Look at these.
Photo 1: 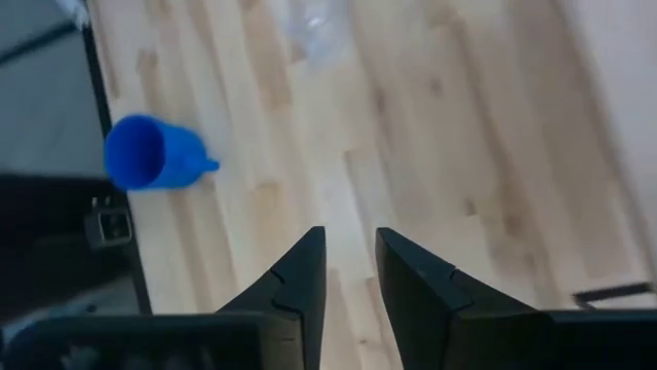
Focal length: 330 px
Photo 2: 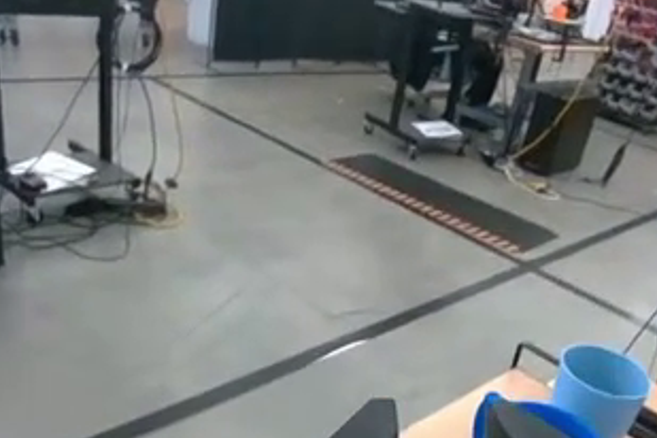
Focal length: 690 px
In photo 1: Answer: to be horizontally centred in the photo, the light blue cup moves right.
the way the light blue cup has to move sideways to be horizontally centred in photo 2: left.
